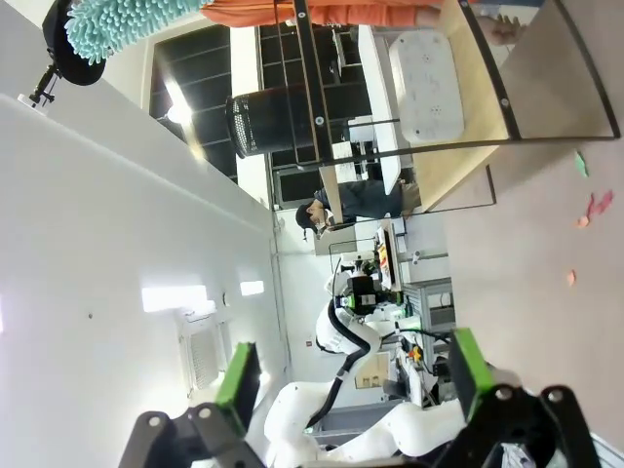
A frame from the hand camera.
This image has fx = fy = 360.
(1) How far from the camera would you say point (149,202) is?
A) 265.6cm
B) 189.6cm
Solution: A
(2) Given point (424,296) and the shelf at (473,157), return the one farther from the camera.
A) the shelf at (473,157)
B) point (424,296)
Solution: B
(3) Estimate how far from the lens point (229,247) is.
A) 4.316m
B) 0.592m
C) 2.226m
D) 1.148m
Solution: A
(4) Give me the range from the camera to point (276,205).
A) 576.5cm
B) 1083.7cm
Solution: A
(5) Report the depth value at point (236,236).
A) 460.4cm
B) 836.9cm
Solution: A
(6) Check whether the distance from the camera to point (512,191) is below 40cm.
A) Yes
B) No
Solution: B
